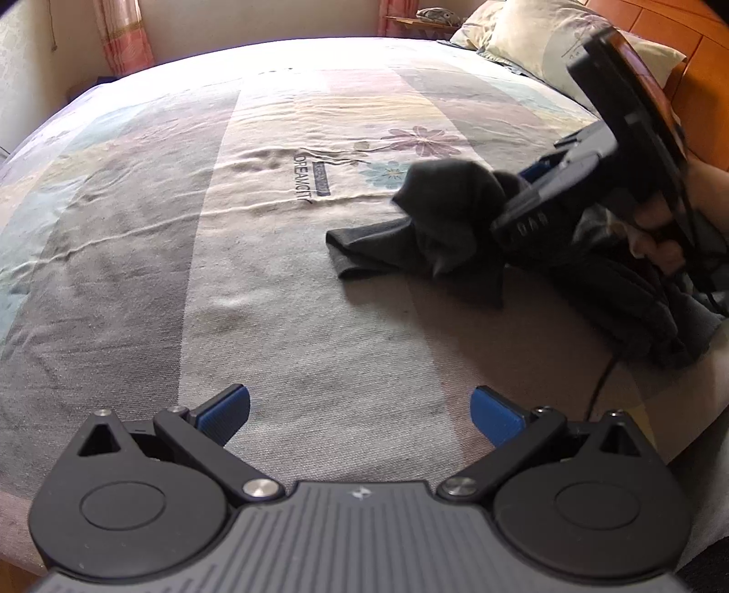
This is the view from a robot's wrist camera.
<question>Could you work out the distance between pixel <588, 292> and pixel <389, 539>?
A) 11.8 cm B) 7.8 cm C) 27.5 cm D) 18.0 cm</question>
<answer>C</answer>
<question>Tell me how far into the scene pixel <559, 70> sits, measured from the camera.
A) 33.4 cm B) 23.0 cm C) 70.4 cm D) 48.5 cm</question>
<answer>C</answer>
<question>Quick check: how far is pixel <559, 70> from pixel <553, 46>?
A) 4.9 cm B) 25.6 cm C) 14.8 cm D) 8.5 cm</question>
<answer>D</answer>
<question>If you measured from the camera, how much farther would pixel <448, 259> be than pixel <389, 539>?
A) 18.4 cm B) 8.8 cm</question>
<answer>A</answer>
<question>please estimate depth for pixel <377, 205>
A) 32.6 cm B) 15.8 cm</question>
<answer>A</answer>
